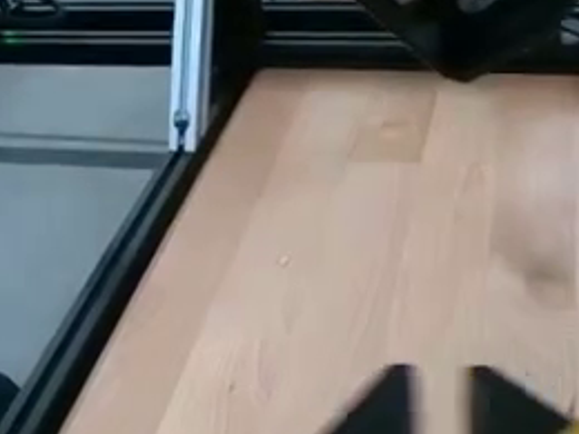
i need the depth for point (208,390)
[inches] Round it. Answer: 14 in
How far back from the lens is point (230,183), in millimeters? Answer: 472 mm
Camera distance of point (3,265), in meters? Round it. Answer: 1.77 m
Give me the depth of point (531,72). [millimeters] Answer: 510 mm
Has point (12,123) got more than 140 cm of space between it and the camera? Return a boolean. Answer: true
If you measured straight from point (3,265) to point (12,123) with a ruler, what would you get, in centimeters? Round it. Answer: 66 cm
